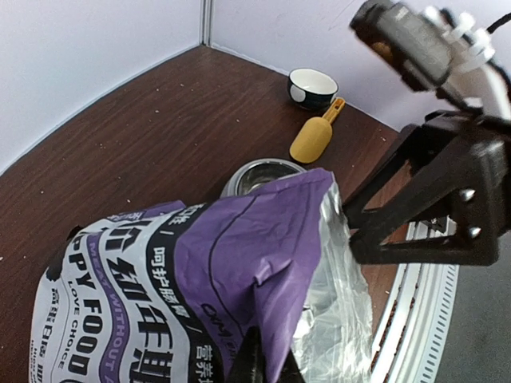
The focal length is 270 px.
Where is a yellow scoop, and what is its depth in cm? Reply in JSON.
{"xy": [313, 139], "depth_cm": 48.4}
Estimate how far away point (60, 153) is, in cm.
41.3
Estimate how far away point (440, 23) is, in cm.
8.7
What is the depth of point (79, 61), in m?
0.438
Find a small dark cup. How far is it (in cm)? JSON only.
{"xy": [313, 89], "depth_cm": 56.0}
